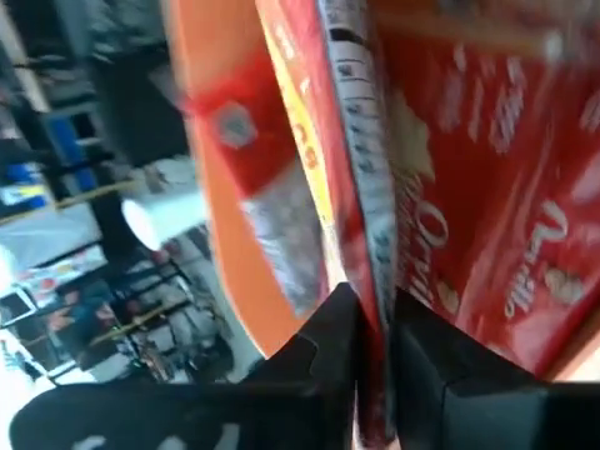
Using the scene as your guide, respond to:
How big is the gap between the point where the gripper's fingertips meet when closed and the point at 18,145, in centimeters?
358.0

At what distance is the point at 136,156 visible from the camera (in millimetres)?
2343

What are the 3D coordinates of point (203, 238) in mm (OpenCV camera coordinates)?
(-946, 131, 4114)

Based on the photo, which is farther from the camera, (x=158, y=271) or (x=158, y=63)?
(x=158, y=271)

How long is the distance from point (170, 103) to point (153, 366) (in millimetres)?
3501

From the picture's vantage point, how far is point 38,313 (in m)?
4.15

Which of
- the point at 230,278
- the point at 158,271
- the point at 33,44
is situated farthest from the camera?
the point at 158,271

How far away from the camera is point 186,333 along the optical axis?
4.97 meters

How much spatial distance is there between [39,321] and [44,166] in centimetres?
180.2

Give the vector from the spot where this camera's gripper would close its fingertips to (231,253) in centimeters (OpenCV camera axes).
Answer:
(-5.8, -0.3, 13.4)

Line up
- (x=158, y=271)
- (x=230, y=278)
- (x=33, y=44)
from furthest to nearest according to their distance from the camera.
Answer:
(x=158, y=271) → (x=33, y=44) → (x=230, y=278)

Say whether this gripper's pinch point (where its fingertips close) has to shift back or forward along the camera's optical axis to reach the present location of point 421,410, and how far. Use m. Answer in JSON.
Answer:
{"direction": "back", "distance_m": 0.036}

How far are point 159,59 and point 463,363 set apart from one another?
254.4 cm

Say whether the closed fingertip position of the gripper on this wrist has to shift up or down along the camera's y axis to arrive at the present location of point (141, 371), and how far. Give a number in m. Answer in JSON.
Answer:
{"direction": "down", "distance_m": 1.651}

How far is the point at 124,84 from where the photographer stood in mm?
2220

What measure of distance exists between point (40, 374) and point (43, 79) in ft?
10.28

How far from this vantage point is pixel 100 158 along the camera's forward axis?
332.8cm

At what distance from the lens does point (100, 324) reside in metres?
4.50

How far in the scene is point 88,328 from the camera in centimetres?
443.3

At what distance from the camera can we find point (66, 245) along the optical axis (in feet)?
12.72

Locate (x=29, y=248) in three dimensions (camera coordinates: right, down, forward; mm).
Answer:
(-2341, 202, 3699)

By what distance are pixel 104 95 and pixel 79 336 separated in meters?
3.13

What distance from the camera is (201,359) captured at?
198.92 inches

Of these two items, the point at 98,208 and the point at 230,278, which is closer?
the point at 230,278

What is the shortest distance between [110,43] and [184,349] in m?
3.60

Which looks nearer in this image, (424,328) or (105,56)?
(424,328)

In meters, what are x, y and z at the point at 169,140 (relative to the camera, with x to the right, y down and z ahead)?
(-0.750, -0.489, 2.425)
